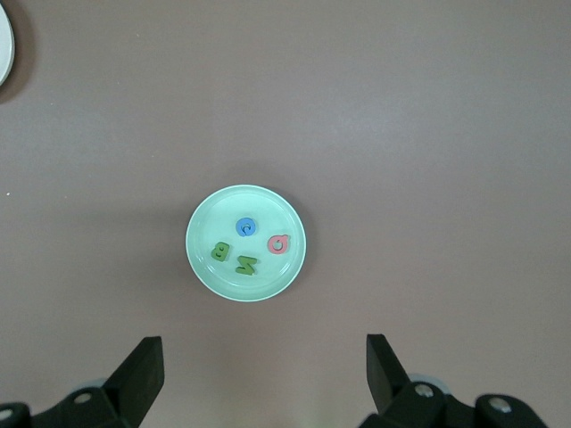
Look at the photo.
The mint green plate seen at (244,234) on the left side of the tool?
yes
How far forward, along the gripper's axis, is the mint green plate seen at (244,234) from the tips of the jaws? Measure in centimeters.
42.5 cm
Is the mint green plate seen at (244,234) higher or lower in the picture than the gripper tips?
higher
